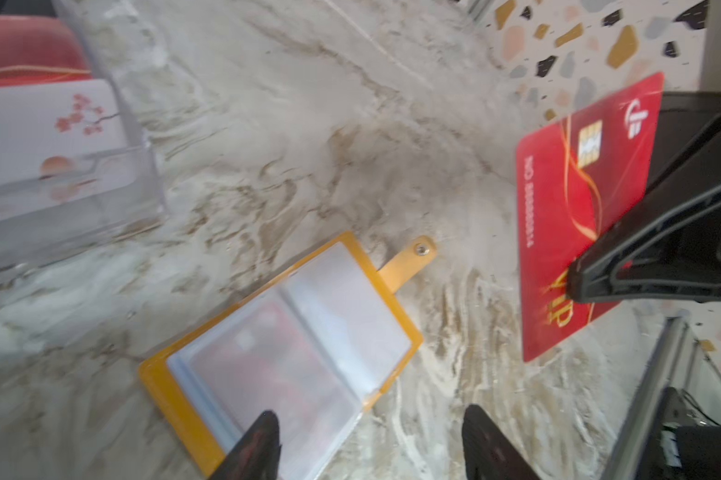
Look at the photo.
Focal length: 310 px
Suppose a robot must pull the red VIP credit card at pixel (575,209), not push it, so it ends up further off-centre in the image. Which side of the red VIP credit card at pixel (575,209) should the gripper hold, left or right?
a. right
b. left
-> a
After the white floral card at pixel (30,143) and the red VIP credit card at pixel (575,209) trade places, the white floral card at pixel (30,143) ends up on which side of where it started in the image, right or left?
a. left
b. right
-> b
